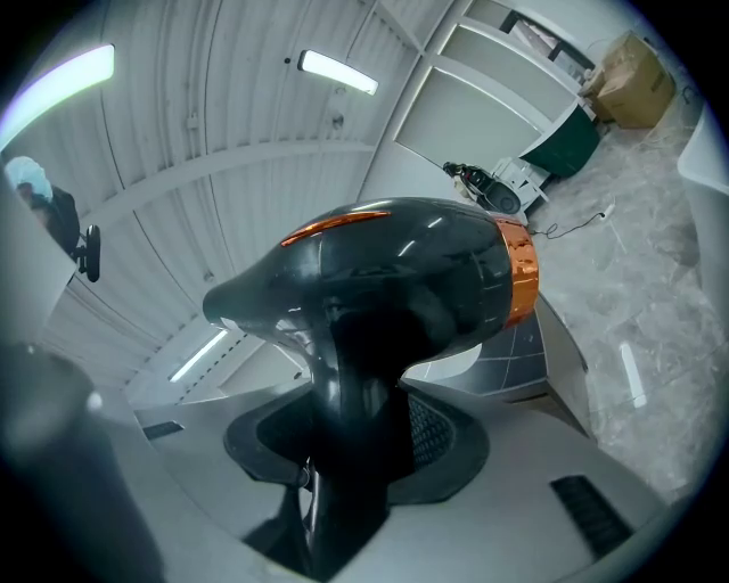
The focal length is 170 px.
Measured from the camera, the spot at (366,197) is 344 cm away.
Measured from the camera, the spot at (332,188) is 279 cm away.
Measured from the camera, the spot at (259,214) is 188 cm away.
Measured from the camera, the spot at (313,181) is 228 cm away.
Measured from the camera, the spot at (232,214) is 154 cm away.
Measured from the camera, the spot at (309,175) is 212 cm away.
